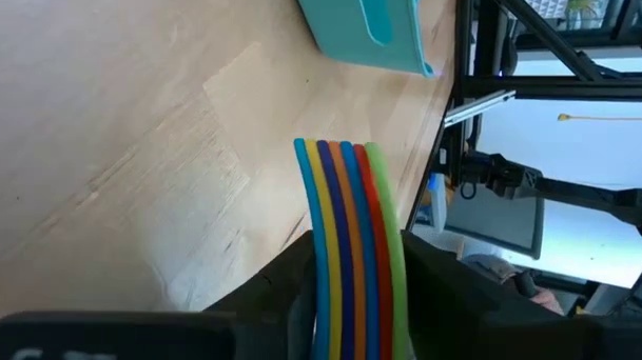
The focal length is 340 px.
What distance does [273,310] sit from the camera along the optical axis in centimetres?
5.9

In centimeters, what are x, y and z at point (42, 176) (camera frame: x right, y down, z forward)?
(-6.7, -0.1, 8.2)

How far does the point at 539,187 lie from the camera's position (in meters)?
0.731

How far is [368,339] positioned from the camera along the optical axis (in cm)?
7.9

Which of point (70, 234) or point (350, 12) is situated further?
point (350, 12)

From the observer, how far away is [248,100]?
145mm

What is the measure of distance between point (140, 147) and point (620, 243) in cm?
304.9

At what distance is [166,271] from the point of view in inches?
4.65

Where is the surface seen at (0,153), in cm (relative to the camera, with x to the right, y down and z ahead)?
(-7.0, -0.6, 7.4)

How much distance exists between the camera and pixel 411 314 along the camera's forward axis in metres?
0.088

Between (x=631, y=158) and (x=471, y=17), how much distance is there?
3.126 metres

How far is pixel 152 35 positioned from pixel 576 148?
370.6cm

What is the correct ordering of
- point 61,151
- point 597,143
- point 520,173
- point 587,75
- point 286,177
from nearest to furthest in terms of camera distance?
point 61,151, point 286,177, point 587,75, point 520,173, point 597,143

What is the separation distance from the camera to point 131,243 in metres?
0.105

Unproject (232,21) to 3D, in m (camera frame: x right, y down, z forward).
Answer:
(-0.034, -0.060, 0.130)

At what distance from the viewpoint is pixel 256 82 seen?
0.148 meters

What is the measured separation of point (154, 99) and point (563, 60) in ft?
2.247

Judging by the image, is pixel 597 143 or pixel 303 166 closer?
pixel 303 166

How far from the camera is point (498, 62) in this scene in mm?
910

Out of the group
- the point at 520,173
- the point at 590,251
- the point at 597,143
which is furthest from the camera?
the point at 597,143

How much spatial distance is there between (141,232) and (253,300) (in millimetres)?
64

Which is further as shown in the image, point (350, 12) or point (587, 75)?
point (587, 75)

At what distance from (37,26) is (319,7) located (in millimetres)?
111
